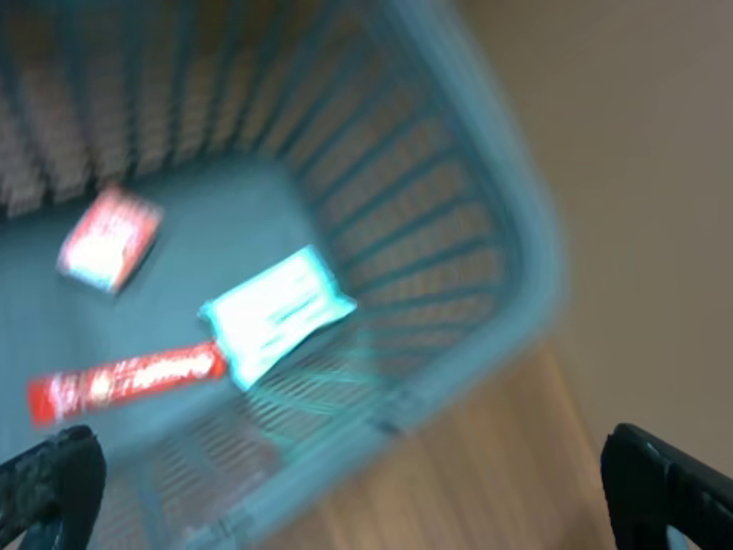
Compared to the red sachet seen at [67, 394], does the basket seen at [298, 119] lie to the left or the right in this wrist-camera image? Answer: right
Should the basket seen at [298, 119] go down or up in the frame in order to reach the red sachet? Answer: down
